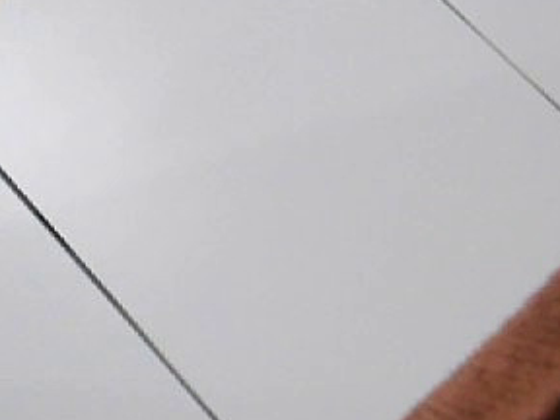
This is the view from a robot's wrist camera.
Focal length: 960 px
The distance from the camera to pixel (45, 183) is 85 centimeters.
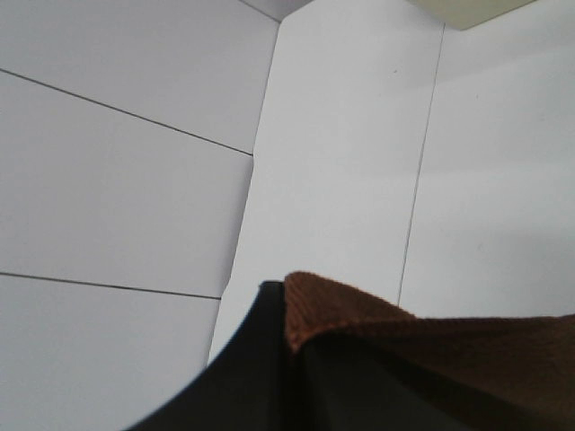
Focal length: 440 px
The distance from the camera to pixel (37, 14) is 91 centimeters.
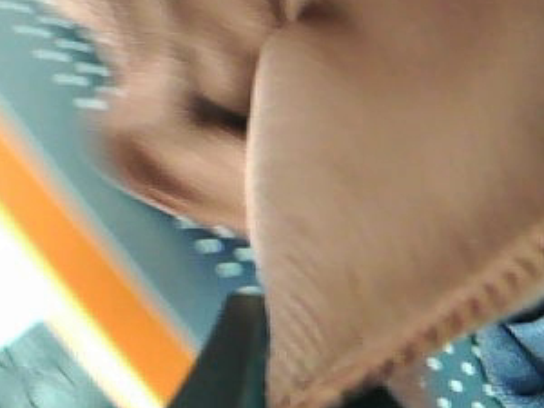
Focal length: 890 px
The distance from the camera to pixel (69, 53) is 31 centimeters.
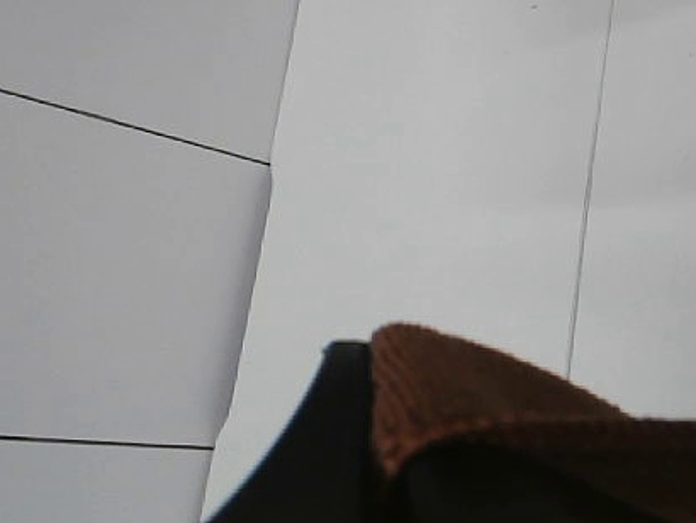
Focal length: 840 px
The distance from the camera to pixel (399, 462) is 9 centimeters.
